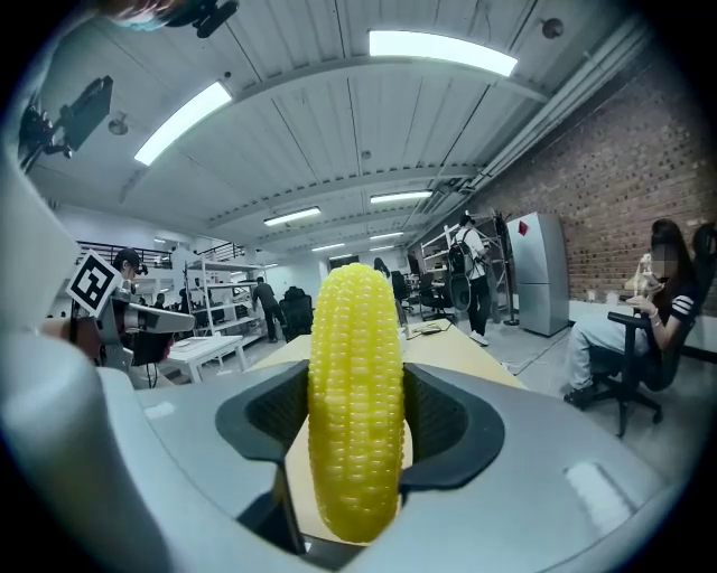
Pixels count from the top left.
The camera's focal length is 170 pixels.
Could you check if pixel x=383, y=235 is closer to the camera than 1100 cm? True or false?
true
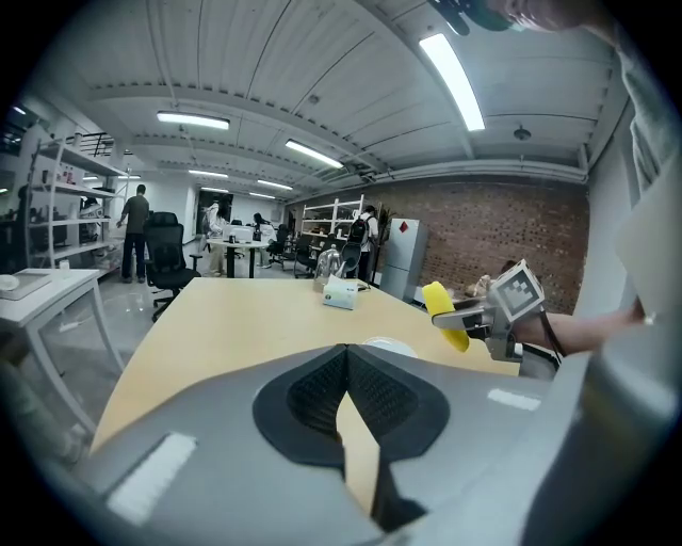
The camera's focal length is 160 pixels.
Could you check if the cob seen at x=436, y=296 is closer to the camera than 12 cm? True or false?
false
